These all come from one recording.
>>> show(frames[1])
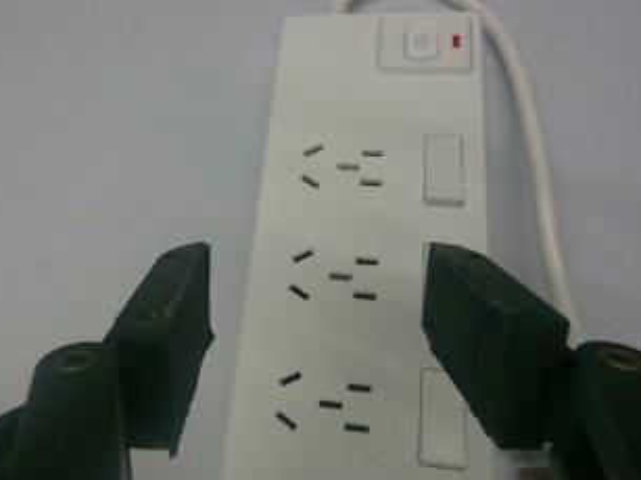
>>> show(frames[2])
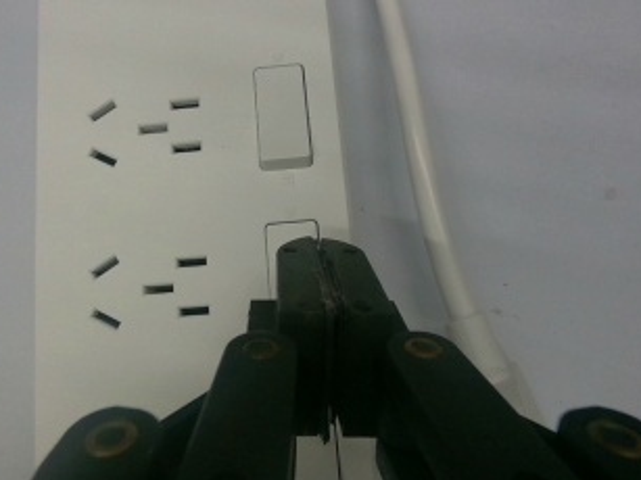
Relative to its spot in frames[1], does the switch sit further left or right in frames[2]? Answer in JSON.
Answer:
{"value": "left"}
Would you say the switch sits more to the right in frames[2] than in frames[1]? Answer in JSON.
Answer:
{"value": "no"}
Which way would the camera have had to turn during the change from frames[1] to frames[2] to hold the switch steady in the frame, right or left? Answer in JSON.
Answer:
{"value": "left"}
